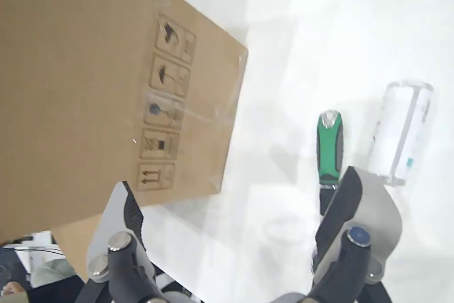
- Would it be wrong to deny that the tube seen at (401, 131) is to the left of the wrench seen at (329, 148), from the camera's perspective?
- No
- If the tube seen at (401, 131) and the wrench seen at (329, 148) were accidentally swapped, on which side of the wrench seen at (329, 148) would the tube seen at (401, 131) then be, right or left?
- Left
